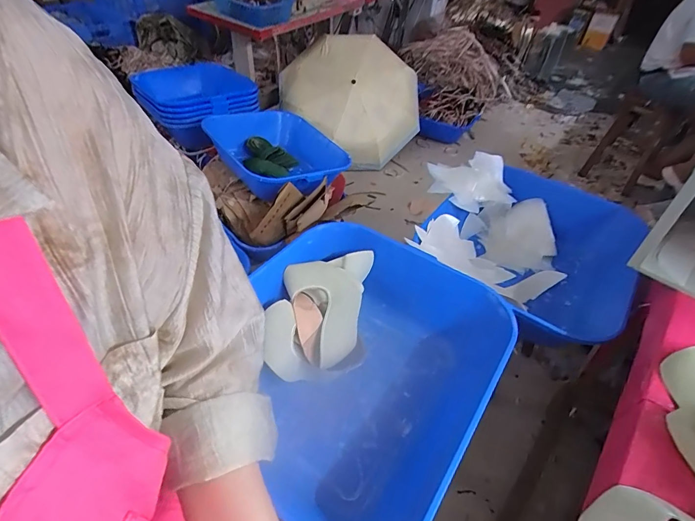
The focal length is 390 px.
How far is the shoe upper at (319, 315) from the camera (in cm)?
87.9
